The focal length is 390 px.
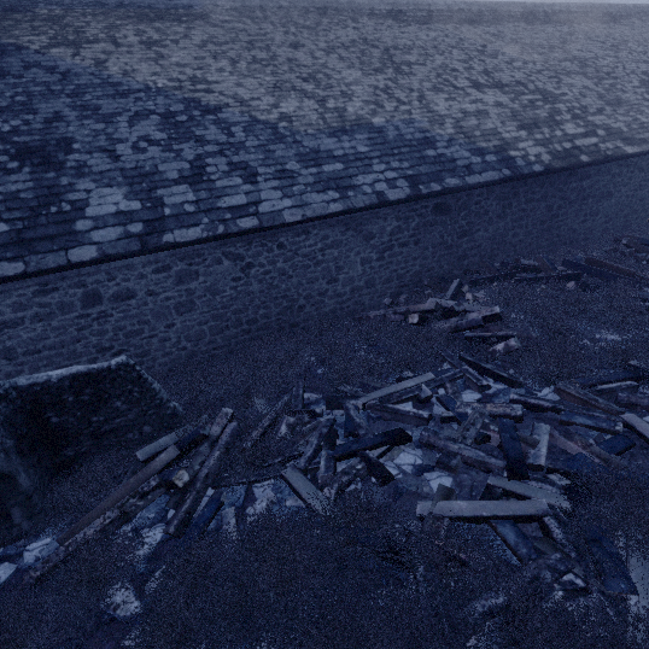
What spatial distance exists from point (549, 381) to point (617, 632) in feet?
12.9

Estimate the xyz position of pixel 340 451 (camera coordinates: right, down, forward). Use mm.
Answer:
(225, 1735, 5220)

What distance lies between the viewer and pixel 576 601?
125 inches

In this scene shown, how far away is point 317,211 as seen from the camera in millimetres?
8567

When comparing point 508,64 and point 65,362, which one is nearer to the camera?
point 65,362

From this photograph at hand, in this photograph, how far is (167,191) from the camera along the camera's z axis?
8076mm

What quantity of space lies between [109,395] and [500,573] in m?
5.28

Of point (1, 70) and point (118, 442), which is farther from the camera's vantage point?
point (1, 70)

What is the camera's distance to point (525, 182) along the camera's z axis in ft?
36.5

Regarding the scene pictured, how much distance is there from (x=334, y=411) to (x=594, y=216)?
11999mm

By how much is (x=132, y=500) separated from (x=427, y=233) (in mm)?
8735

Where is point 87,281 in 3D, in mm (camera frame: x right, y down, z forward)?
(-4413, -792, 7254)

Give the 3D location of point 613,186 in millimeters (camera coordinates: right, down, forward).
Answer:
(9569, -4560, 12754)

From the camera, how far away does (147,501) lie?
4.67 m

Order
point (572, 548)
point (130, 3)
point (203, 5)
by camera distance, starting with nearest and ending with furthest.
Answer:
1. point (572, 548)
2. point (130, 3)
3. point (203, 5)

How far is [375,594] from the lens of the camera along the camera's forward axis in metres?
3.32

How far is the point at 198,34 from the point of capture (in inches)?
433

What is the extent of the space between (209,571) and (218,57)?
39.1 feet

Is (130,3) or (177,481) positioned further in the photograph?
(130,3)

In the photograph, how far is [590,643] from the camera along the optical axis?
2705mm

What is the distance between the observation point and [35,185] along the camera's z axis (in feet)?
24.7

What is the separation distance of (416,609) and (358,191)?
321 inches

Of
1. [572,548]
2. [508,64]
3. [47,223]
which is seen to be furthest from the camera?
[508,64]
